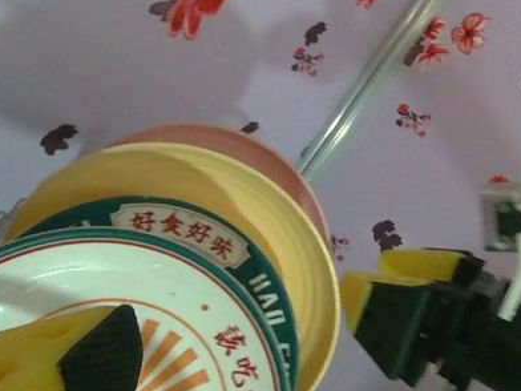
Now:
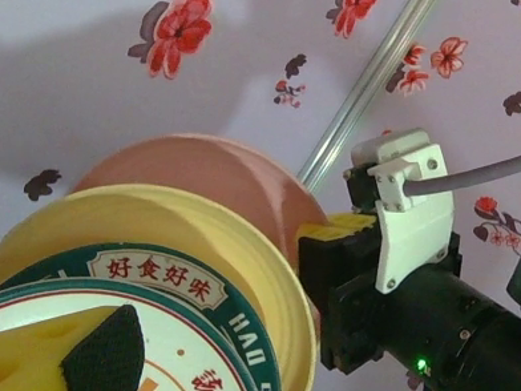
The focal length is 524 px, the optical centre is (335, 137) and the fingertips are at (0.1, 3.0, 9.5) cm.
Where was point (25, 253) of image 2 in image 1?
[50, 202]
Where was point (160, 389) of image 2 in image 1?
[183, 342]
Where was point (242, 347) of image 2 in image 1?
[262, 307]
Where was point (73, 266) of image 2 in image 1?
[98, 217]
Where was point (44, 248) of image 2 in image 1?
[68, 198]
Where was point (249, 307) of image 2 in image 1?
[271, 268]
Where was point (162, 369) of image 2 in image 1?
[186, 322]
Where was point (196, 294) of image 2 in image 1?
[218, 252]
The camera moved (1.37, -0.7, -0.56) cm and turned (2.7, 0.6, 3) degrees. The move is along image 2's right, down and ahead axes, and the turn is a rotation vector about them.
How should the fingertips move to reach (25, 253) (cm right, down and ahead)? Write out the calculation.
Same point in image 1: (50, 202)
Lens distortion: small
Corrected for the turn = (50, 202) rotated by (-2.7, -0.6, -3) degrees = (45, 243)
Shift in x = 45 - 25 = 20 px
Pixels from centre = 45 - 335 = -290 px
Depth = (focal length * move right - pixels from centre * move ahead) / shift = (524 * 1.37 - (-290) * (-0.56)) / 20 = (717.88 - 162.4) / 20 = 555.48 / 20 = 27.8 cm
Right of the camera: about -16.6 cm
Down from the camera: about 6.2 cm
Offset = (right, down, depth) - fingertips = (-16.6, 6.2, 27.8) - (0.1, 3.0, 9.5) = (-16.7, 3.2, 18.3) cm
Between the fingers? no
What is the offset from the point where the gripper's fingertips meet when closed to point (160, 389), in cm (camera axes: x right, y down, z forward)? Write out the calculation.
Same point in image 1: (183, 342)
Lens distortion: small
Corrected for the turn = (183, 342) rotated by (-2.7, -0.6, -3) degrees = (186, 380)
Shift in x = 186 - 160 = 26 px
Pixels from centre = 186 - 335 = -149 px
Depth = (focal length * move right - pixels from centre * move ahead) / shift = (524 * 1.37 - (-149) * (-0.56)) / 26 = (717.88 - 83.44) / 26 = 634.44 / 26 = 24.4 cm
Right of the camera = (x - centre x) * depth / focal length = (160 - 335) * 24.4 / 524 = -8.1 cm
Down from the camera = (y - centre y) * depth / focal length = (389 - 137) * 24.4 / 524 = 11.7 cm
Offset = (right, down, depth) - fingertips = (-8.1, 11.7, 24.4) - (0.1, 3.0, 9.5) = (-8.2, 8.7, 14.9) cm
Between the fingers? no
